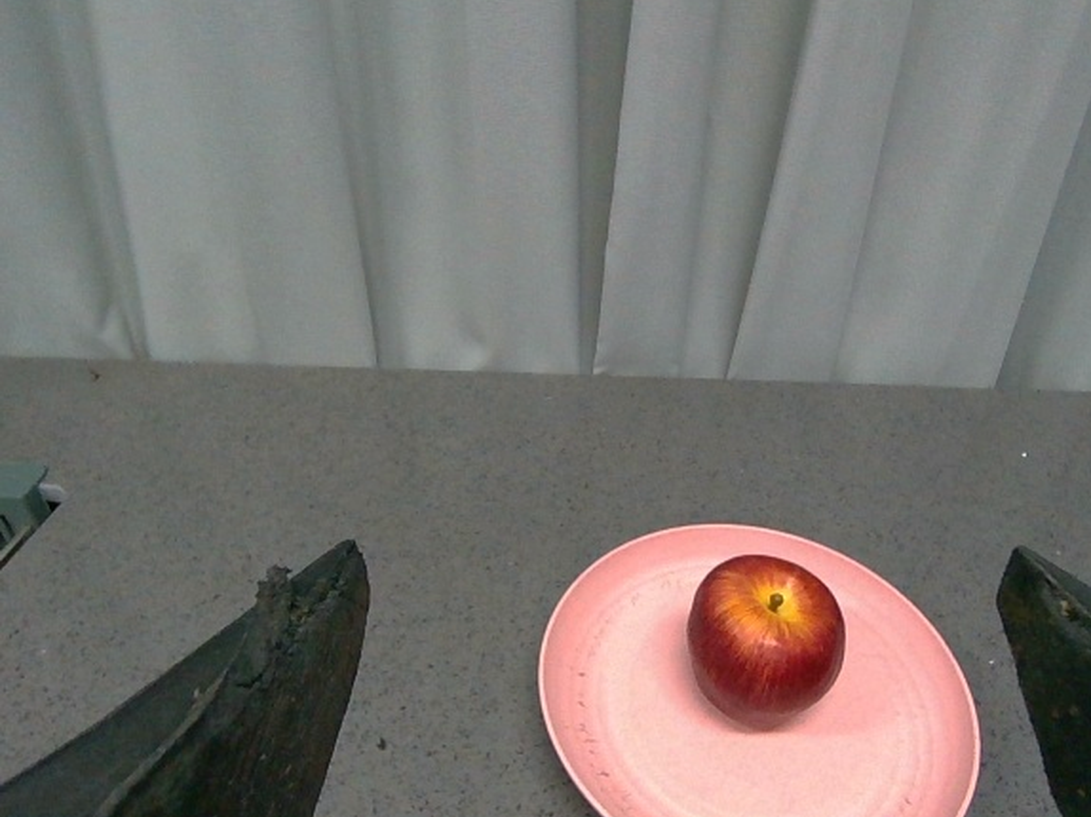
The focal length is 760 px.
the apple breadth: 0.078 m
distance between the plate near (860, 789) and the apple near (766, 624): 0.094 m
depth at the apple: 0.364 m
